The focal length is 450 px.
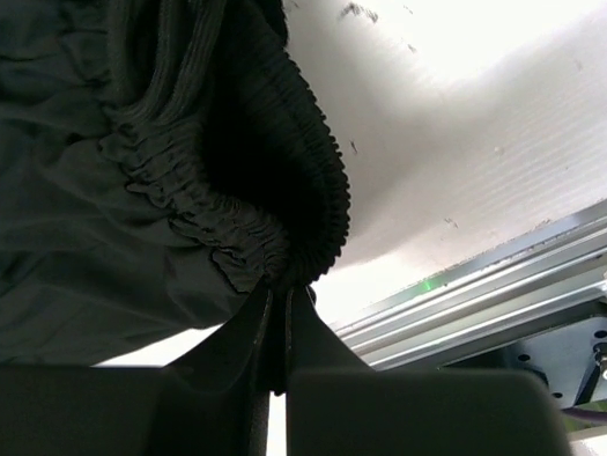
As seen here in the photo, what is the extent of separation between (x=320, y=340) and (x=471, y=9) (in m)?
0.133

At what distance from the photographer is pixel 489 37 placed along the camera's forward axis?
16.4cm

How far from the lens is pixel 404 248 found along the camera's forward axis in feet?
0.754

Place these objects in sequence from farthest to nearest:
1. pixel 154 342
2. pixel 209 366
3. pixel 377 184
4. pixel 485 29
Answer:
1. pixel 154 342
2. pixel 377 184
3. pixel 485 29
4. pixel 209 366

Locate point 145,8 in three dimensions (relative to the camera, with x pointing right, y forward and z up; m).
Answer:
(-0.060, 0.170, 0.083)

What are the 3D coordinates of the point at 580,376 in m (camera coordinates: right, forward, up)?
(0.159, 0.257, -0.085)

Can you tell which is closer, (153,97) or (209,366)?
(209,366)

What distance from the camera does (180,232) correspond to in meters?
0.212

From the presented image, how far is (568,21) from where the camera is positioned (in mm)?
156

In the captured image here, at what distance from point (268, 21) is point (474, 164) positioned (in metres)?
0.103

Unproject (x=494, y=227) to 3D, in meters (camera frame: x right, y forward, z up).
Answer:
(0.090, 0.213, 0.000)

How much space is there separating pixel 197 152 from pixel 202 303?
0.339ft

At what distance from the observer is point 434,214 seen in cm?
21.4

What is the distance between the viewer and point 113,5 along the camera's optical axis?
16.8 cm

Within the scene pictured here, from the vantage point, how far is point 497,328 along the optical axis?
255 mm

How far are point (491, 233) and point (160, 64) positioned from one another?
6.41 inches

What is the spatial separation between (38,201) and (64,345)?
0.123 m

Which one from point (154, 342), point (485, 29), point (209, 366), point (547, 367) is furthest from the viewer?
point (154, 342)

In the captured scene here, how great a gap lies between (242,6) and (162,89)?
0.042 m

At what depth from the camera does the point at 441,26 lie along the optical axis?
0.164 meters

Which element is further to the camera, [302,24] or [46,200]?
[46,200]

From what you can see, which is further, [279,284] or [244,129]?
[244,129]

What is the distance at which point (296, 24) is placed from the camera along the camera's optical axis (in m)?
0.173
